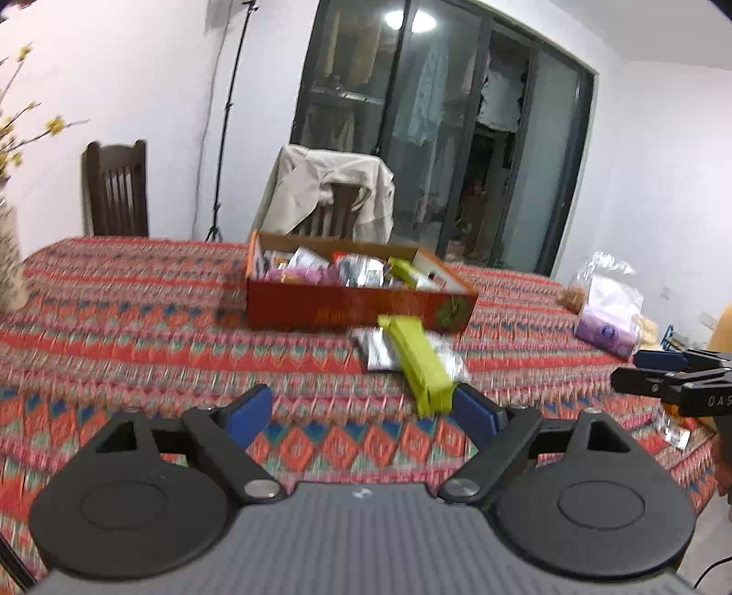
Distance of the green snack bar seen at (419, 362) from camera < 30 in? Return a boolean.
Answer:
True
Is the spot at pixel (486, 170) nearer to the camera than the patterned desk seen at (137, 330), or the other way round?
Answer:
The patterned desk seen at (137, 330)
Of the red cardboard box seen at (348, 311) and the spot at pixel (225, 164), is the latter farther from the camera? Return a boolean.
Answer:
True
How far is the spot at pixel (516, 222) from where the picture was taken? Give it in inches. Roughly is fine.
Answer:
96 in
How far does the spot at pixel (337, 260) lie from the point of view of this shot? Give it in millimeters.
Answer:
529 mm
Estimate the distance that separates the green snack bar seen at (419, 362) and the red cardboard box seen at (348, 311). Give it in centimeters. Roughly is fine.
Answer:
12 cm
